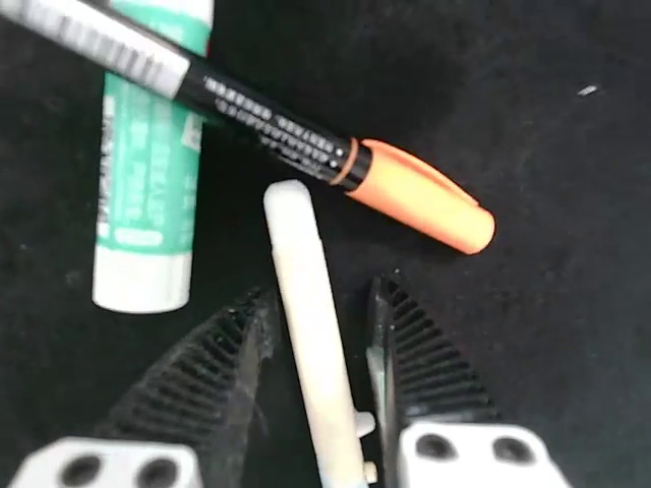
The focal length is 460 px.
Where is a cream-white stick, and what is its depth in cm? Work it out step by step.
Pixel: (300, 239)
Endpoints: (291, 341), (338, 331)
Apparent size = √((338 - 291)² + (341 - 331)²) = 48 px
Physical size ≈ 1.3 cm
Distance from the camera = focal length × physical size / apparent size = 460 × 1.3 / 48 = 12.5 cm
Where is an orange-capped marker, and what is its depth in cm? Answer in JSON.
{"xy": [306, 133], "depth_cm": 9.8}
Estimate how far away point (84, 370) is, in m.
0.122
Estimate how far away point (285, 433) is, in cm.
13.4
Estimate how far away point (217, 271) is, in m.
0.123
